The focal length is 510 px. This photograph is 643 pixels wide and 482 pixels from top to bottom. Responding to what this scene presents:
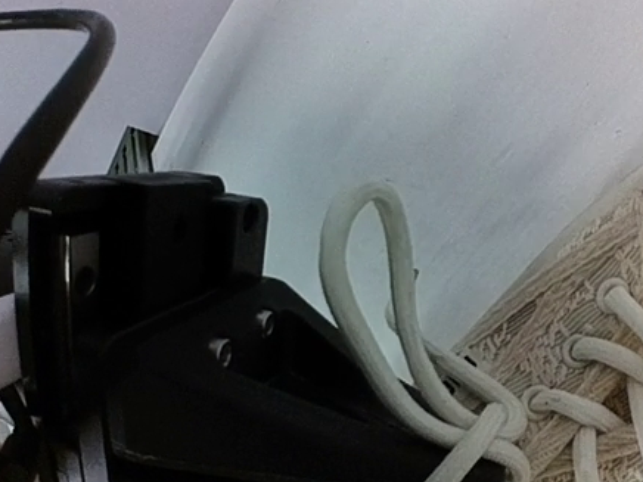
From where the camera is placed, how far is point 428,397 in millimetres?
106

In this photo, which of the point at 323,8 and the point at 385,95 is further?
the point at 323,8

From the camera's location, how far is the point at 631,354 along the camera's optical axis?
91mm

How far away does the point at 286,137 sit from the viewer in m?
0.334

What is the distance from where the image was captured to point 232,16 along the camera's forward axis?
47.9cm

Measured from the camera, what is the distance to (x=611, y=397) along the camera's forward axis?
9.5cm

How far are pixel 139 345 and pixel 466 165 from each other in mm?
162

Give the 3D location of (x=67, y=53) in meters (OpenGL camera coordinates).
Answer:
(-0.279, 0.206, -0.485)

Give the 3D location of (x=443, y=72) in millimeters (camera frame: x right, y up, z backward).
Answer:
(57, 82, -232)

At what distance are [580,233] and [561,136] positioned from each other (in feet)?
0.241

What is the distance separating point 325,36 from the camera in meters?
0.327

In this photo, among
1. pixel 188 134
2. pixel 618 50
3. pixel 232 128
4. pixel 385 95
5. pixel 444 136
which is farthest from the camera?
pixel 188 134

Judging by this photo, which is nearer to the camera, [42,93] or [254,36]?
[254,36]

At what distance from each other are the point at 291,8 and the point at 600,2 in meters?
0.264

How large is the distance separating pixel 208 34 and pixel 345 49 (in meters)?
0.281

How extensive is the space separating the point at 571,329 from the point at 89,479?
113 millimetres

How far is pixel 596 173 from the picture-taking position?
161mm

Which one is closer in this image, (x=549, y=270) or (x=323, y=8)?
(x=549, y=270)

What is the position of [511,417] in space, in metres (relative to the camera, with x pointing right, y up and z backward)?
(0.042, -0.039, -0.102)

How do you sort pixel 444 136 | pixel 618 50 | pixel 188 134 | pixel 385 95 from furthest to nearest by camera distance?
pixel 188 134 > pixel 385 95 > pixel 444 136 > pixel 618 50

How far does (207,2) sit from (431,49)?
0.344 metres

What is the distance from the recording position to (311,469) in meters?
0.088

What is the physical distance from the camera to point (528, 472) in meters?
0.093
